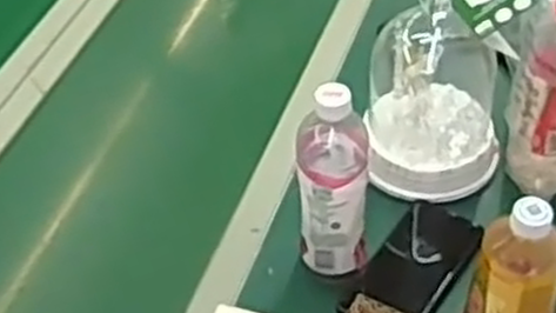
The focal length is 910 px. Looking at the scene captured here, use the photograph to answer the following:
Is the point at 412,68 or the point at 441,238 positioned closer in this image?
the point at 412,68

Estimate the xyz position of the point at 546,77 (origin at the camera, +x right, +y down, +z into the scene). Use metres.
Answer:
(0.260, -0.077, 0.888)

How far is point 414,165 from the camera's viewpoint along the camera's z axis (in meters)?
0.96

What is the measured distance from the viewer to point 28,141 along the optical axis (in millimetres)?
1117

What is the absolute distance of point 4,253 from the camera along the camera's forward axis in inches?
41.26

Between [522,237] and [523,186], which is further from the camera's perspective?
[523,186]

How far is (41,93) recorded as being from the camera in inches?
45.24

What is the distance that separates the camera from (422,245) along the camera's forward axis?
1.10 metres

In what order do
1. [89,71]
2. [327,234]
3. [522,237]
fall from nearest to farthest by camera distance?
[522,237]
[327,234]
[89,71]

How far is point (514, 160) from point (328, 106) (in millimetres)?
292

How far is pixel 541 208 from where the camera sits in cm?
71.5

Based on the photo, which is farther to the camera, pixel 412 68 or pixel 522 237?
pixel 412 68

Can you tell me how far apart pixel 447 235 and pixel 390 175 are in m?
0.18

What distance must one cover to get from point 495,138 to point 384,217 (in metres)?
0.15

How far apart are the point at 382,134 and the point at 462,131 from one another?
0.09 metres

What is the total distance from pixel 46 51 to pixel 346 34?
38.8cm

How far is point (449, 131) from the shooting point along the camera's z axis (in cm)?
98.0

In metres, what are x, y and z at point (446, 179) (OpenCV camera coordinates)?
(0.175, 0.024, 0.954)

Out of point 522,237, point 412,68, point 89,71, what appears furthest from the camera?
point 89,71

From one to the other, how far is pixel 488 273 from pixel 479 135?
269 mm

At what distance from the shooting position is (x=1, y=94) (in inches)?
44.31

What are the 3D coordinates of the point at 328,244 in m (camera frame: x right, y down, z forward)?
(0.048, 0.083, 0.869)

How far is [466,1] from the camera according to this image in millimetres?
889
